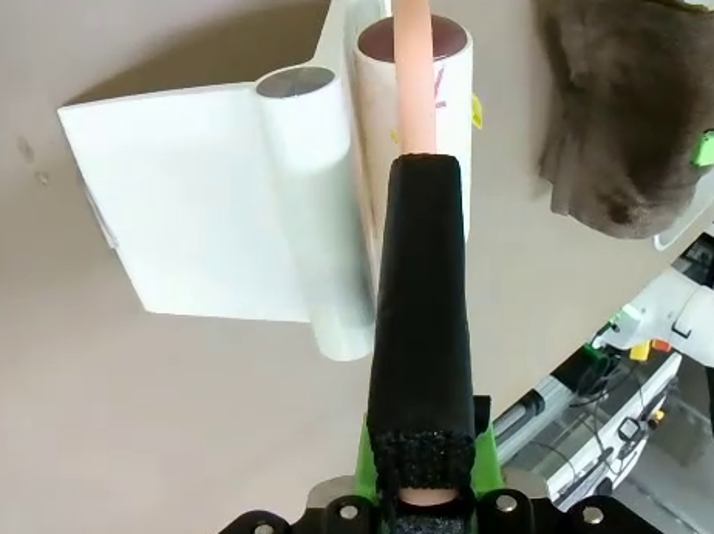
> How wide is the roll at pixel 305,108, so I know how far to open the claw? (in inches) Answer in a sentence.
The span of the roll at pixel 305,108 from edge to edge is 1.0 inches.
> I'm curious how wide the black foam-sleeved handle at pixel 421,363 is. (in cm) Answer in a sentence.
The estimated width of the black foam-sleeved handle at pixel 421,363 is 1.8 centimetres.
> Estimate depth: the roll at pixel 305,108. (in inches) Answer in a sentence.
The depth of the roll at pixel 305,108 is 5.6 inches.
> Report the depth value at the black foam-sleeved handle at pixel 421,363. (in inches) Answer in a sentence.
The z-distance from the camera to the black foam-sleeved handle at pixel 421,363 is 4.2 inches.
